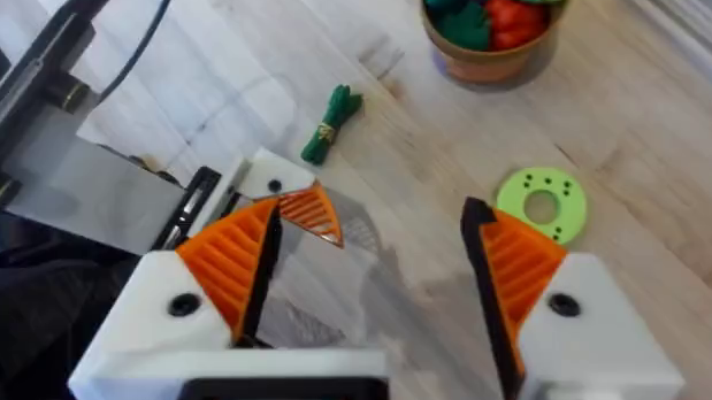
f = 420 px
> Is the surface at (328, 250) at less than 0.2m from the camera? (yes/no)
No
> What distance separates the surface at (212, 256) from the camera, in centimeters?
17.1cm
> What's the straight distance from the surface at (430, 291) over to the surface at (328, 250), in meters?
0.125m
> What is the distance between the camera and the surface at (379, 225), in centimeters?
48.2cm
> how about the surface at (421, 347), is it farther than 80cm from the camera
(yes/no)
No
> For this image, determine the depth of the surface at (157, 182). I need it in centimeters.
29.8cm
